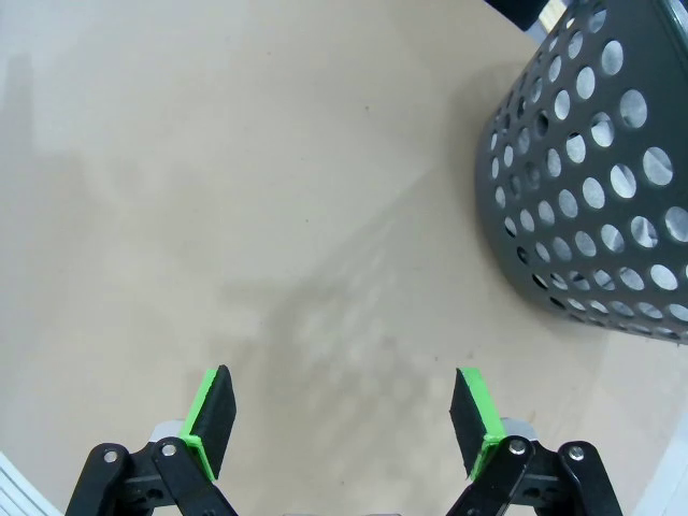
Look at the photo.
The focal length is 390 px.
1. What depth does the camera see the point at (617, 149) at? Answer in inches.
Maybe 4.7 in.
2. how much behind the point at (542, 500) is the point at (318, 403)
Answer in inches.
6.3 in, approximately.
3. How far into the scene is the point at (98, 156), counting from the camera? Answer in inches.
Around 9.2 in.
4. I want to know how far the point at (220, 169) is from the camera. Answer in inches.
About 9.8 in from the camera.
